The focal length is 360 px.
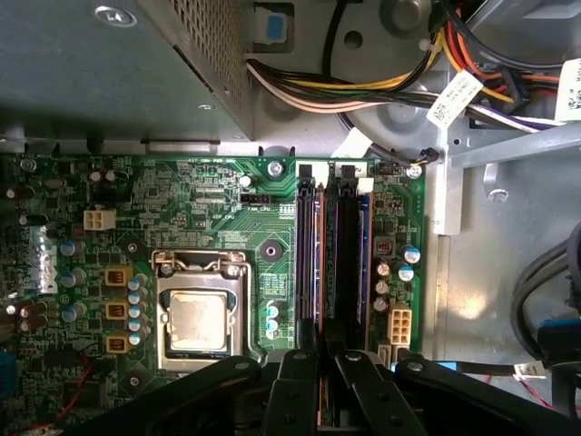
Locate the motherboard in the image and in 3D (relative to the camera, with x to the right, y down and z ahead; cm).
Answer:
(210, 218), at (-4.3, -0.2, 19.1)

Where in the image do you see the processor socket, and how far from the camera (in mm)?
[200,319], 190 mm

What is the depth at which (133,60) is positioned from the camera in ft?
0.260

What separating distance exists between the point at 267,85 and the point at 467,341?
18.3cm

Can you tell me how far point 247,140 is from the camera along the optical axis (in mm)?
191

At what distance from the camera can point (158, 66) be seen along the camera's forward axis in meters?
0.083

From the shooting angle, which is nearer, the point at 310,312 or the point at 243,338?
the point at 310,312

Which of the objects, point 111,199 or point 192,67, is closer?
point 192,67

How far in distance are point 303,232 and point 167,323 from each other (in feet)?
0.301

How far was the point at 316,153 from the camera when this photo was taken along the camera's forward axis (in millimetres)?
197

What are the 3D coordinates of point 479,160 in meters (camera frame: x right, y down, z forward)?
(0.084, -0.027, 0.158)

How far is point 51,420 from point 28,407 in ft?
0.048

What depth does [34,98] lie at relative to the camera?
0.370 ft

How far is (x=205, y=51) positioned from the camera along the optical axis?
96mm

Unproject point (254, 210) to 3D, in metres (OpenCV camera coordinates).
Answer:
(-0.019, -0.006, 0.190)

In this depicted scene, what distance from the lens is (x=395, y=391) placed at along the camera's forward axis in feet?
0.295

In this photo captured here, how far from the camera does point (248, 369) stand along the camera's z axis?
10.2cm

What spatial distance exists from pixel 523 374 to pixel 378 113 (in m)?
0.152
